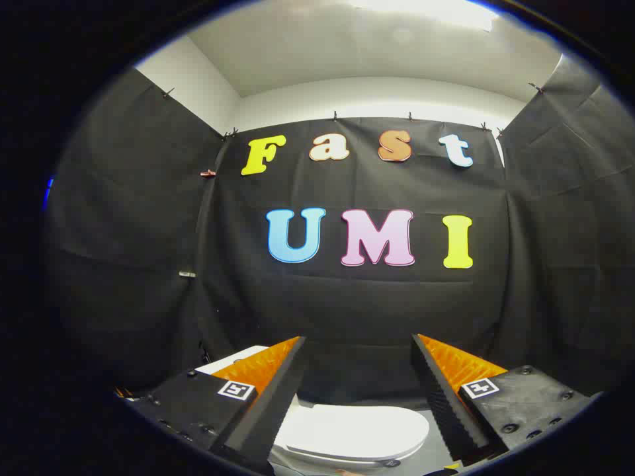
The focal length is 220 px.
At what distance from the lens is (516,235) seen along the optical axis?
79.9 centimetres

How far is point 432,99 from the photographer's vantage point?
1.49 meters

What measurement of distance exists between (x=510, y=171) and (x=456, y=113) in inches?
35.49

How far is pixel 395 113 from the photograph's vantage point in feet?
4.79

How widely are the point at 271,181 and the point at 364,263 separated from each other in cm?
86.3

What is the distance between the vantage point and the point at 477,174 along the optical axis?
1.08 m

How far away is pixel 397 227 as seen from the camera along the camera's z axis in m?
1.04

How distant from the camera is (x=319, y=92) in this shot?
6.032ft

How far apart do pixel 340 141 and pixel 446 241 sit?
105.7cm

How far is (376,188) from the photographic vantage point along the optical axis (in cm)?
117.4

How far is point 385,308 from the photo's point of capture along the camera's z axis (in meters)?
0.92

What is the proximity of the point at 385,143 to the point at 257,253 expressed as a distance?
1.17 m

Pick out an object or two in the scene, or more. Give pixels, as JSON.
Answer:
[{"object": "cistern", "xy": [235, 360]}, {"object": "lit ceiling", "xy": [369, 46]}]

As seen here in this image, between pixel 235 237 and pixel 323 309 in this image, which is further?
pixel 235 237

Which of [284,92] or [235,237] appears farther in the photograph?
[284,92]

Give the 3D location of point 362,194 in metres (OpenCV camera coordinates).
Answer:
(0.246, -0.281, 1.176)

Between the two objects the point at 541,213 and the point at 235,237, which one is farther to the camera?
the point at 235,237

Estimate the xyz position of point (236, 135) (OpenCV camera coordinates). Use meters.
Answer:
(-0.845, -1.129, 1.793)
